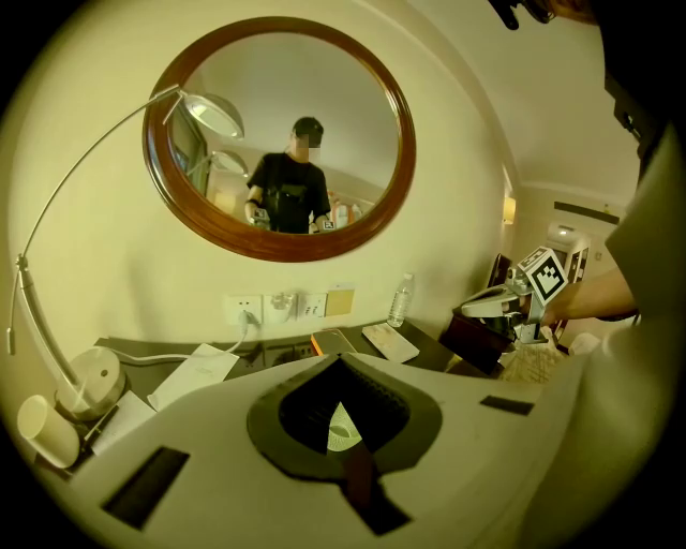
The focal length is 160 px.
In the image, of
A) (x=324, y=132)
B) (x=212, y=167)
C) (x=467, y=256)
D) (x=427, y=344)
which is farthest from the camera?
(x=467, y=256)

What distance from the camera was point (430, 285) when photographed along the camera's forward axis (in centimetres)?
80.3

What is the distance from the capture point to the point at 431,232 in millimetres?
684

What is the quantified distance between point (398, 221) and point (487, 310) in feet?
1.422

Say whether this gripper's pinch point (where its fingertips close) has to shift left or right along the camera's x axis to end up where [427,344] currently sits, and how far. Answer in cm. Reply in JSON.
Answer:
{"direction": "right", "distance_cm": 31.5}

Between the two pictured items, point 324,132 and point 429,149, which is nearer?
point 324,132

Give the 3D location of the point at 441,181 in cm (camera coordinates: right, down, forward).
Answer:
(48.2, -42.7, 63.5)

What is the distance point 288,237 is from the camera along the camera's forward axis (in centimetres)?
37.6

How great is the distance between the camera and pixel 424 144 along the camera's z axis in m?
0.526

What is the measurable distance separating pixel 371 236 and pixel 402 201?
193mm

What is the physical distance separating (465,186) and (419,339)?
933 mm

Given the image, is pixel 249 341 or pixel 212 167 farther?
pixel 249 341

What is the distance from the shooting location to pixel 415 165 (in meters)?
0.520

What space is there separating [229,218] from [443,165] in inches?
34.98

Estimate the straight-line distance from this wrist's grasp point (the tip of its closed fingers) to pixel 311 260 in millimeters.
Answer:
330

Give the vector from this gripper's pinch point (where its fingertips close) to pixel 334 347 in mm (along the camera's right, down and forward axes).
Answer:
(-19, 159, 320)

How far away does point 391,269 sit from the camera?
0.612m

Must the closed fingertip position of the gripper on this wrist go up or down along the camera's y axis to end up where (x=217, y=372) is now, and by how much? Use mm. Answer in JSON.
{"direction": "down", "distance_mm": 172}

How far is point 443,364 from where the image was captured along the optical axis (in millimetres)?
428

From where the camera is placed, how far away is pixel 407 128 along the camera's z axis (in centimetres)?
44.6

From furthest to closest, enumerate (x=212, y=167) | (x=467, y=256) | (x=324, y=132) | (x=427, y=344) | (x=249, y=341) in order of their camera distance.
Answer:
(x=467, y=256)
(x=427, y=344)
(x=249, y=341)
(x=324, y=132)
(x=212, y=167)

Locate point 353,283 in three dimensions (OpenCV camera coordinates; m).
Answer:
(0.047, 0.038, 0.538)

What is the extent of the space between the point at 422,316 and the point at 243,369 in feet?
2.934

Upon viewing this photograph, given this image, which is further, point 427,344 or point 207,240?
point 427,344

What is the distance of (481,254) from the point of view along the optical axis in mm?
1197

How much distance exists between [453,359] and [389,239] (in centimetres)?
48.2

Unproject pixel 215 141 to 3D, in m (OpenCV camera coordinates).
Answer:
(-0.275, -0.294, 0.250)
